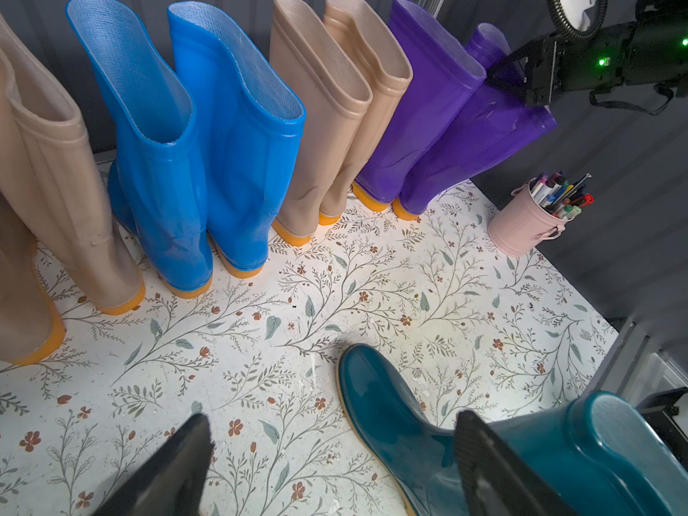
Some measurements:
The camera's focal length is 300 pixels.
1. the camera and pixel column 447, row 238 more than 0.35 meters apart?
yes
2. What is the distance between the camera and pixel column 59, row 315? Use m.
About 0.340 meters from the camera.
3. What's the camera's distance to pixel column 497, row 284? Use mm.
About 581 millimeters from the camera.
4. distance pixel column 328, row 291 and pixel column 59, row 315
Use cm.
Estimated: 33.4 centimeters.
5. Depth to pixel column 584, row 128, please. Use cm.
It's about 57.6 centimeters away.
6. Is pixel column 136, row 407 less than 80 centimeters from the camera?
yes
